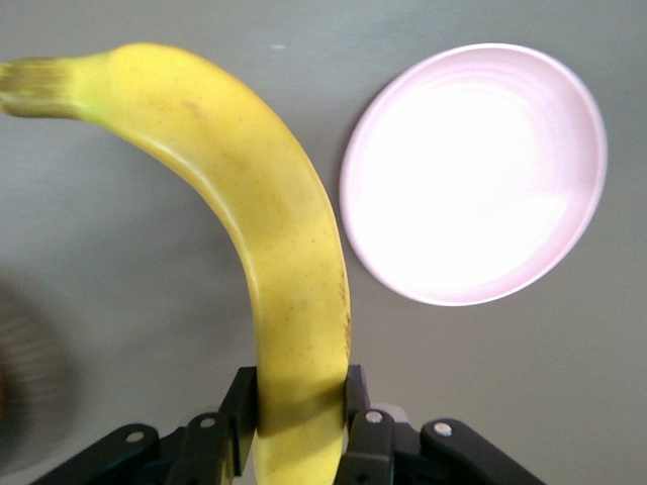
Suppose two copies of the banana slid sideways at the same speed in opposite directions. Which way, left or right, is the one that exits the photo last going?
right

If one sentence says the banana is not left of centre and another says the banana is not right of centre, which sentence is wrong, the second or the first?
the first

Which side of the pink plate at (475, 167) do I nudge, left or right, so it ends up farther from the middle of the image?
left

